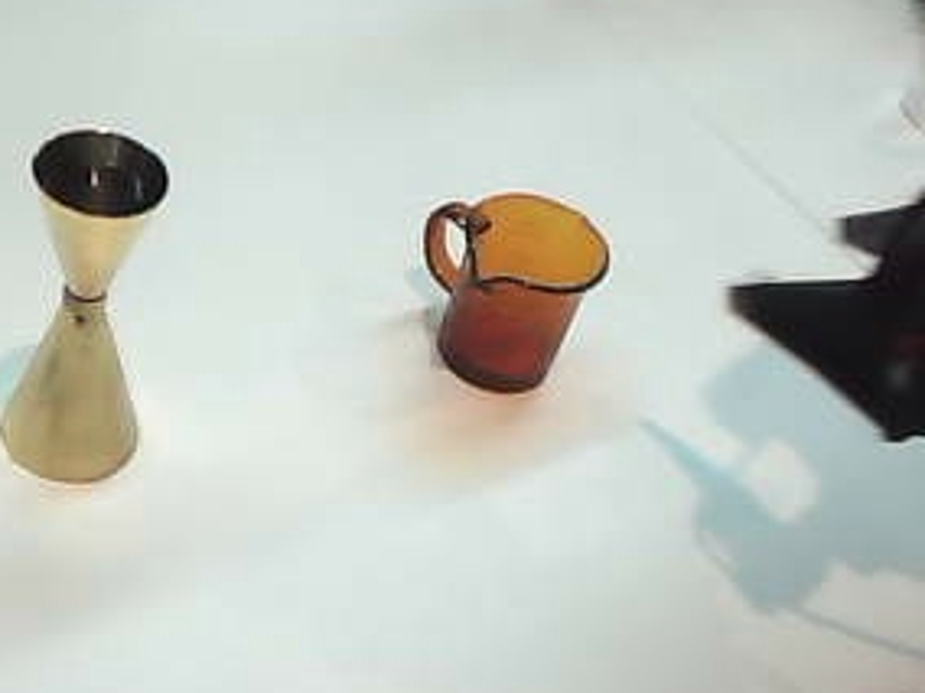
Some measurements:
- What vertical direction in the picture is the amber cup near 526,271 from the jigger near 70,424, up or down? Format: JSON
- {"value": "up"}
- In this wrist-camera shot, is the amber cup near 526,271 to the right or the left of the jigger near 70,424? Format: JSON
- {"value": "right"}
- Quick check: is the amber cup near 526,271 too wide for fingers that open to 4 cm? Format: JSON
- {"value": true}
